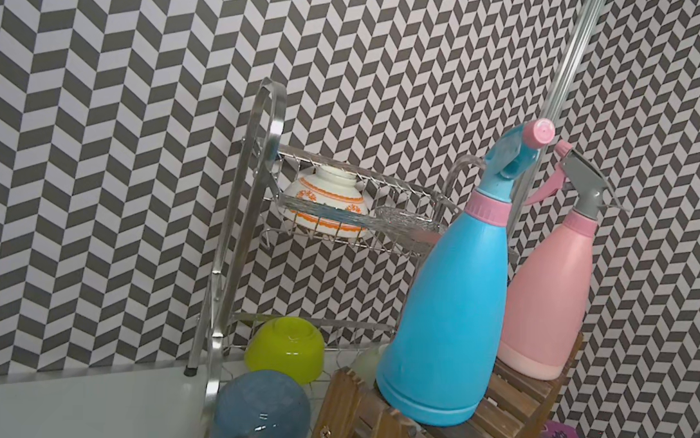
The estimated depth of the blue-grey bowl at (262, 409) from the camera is 21.3 inches.
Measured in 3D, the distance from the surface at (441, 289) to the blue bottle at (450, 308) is 0.5 inches.
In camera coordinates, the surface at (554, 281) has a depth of 14.4 inches.
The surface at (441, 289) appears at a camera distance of 11.1 inches.
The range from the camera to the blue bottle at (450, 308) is 11.0 inches.
